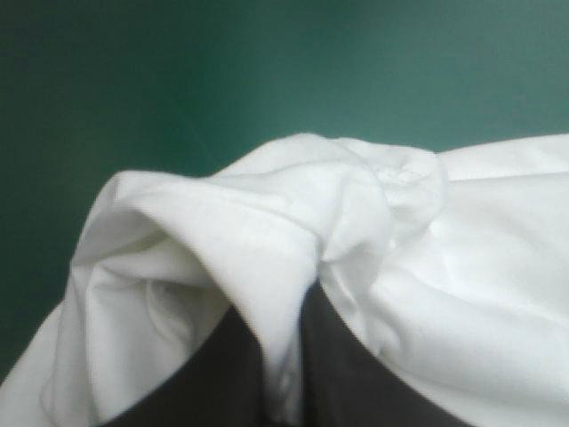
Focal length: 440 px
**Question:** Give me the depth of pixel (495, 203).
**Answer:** approximately 16.5 cm

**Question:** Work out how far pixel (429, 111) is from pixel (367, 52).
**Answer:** approximately 4.2 cm

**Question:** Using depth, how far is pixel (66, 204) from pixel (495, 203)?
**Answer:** approximately 16.8 cm

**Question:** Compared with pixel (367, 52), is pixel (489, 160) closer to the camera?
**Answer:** yes

